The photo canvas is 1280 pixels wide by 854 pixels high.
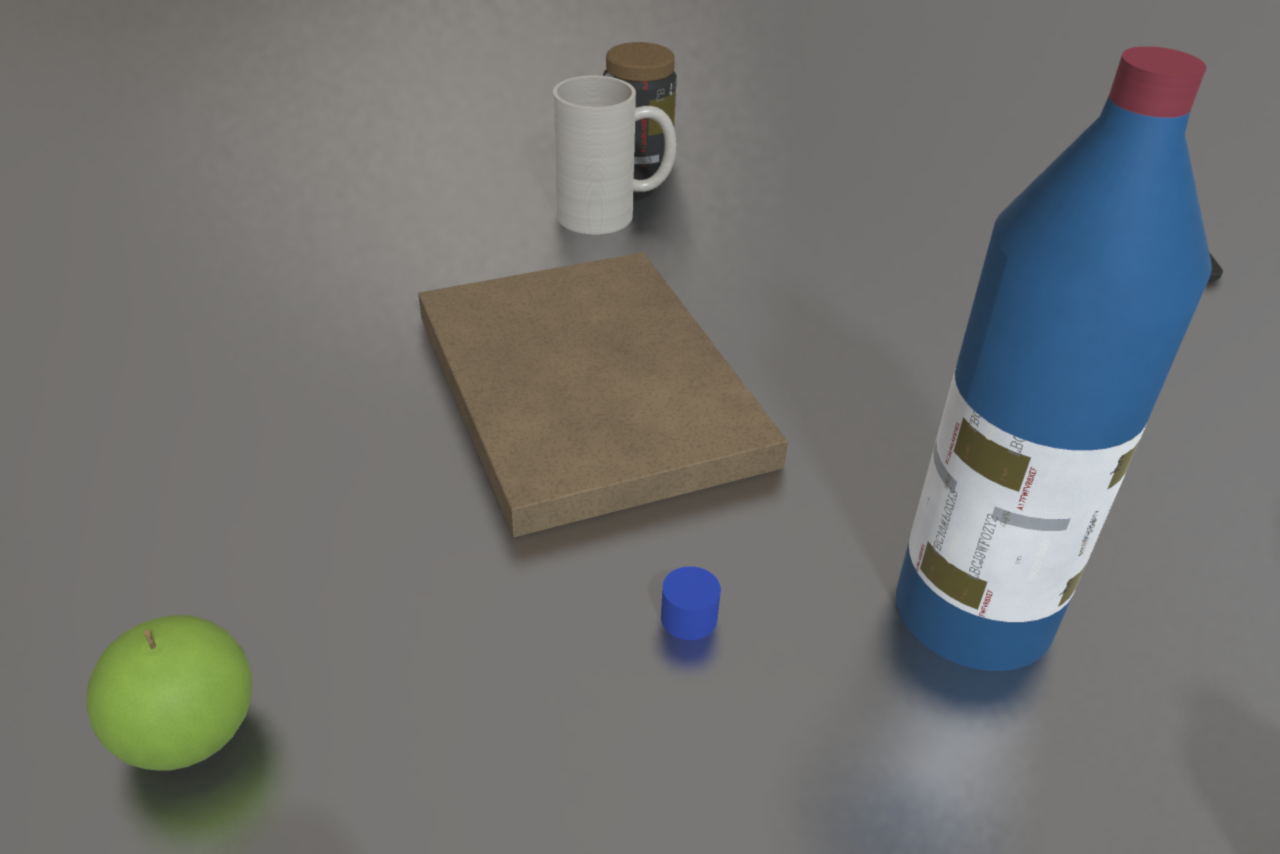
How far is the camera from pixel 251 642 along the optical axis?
1.855 ft

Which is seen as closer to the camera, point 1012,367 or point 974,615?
point 1012,367

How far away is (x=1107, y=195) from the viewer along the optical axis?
41.1cm

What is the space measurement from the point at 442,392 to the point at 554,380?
3.30 inches

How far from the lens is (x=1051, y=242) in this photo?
42.5cm

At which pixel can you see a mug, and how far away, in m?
[601, 152], 0.862 m

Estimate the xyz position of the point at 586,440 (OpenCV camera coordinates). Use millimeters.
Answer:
(-33, 8, 663)

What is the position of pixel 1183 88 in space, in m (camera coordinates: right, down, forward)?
(0.200, -0.125, 0.391)

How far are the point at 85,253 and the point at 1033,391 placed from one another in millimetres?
752

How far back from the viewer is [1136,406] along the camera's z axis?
1.494ft

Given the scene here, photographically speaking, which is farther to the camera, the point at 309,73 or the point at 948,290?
the point at 309,73

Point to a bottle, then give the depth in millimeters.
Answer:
(1059, 373), 444 millimeters

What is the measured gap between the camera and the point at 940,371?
0.770m

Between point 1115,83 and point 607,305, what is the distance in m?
0.430

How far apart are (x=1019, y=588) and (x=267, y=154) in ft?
2.629

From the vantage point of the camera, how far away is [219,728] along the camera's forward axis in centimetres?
48.5

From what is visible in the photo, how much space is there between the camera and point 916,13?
1369 millimetres

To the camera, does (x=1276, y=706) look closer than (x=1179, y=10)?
Yes

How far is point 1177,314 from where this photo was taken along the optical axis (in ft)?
1.399
